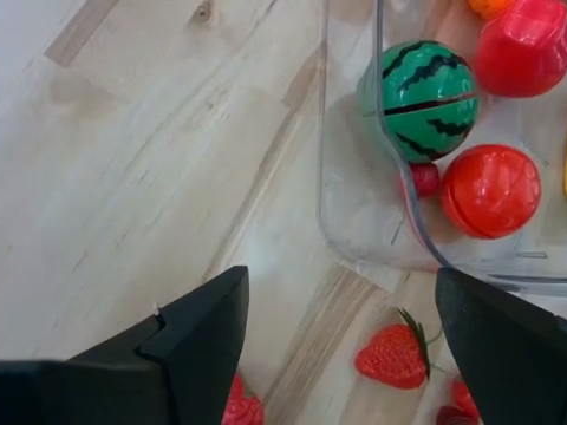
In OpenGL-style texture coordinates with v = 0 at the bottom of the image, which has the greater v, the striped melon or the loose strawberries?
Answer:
The striped melon
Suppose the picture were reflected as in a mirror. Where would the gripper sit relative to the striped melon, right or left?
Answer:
Right
